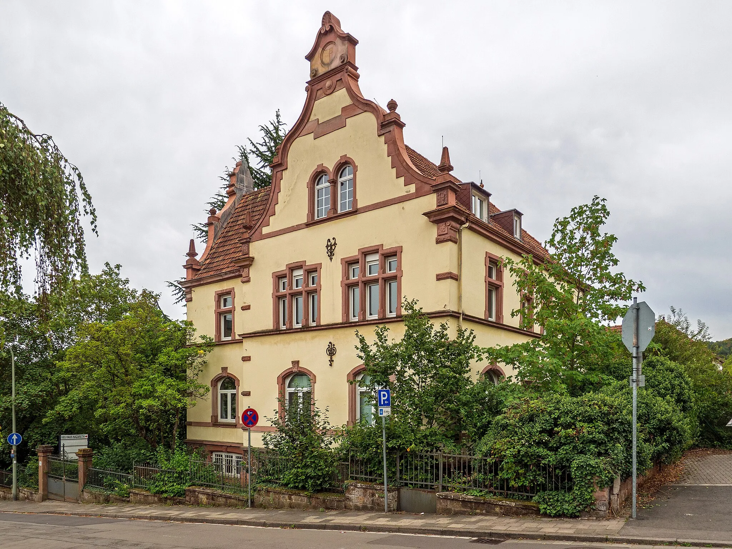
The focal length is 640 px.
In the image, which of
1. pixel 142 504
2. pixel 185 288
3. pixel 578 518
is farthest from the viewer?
pixel 185 288

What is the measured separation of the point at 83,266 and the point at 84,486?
73.5 feet

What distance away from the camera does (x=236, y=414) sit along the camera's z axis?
2520 centimetres

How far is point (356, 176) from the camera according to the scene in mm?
20906

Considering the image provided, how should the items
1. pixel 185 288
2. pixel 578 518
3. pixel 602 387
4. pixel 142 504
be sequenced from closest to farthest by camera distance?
pixel 578 518
pixel 602 387
pixel 142 504
pixel 185 288

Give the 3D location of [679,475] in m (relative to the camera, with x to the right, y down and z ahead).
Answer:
(8.62, 5.54, 17.52)

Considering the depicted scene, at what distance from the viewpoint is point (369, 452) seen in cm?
1597

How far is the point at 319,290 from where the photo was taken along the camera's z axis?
2162 centimetres

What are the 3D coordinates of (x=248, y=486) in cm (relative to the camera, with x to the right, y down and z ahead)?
(-339, 613, 1838)

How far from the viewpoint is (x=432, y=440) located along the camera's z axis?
51.3 feet

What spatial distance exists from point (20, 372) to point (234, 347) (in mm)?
16348

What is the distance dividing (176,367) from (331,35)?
46.8 ft

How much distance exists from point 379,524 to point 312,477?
12.9ft

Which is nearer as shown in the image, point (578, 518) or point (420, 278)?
point (578, 518)

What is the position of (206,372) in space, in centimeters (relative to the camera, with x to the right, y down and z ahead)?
(-672, 412, 2677)

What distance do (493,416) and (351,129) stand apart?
10624 mm

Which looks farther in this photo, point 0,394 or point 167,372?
point 0,394

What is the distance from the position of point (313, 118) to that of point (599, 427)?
14702 mm

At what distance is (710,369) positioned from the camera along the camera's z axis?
88.3ft

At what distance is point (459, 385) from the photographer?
1631 cm

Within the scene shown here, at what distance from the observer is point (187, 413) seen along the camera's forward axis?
27203 millimetres

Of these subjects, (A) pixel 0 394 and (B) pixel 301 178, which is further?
(A) pixel 0 394

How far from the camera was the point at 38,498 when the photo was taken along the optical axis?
29969mm
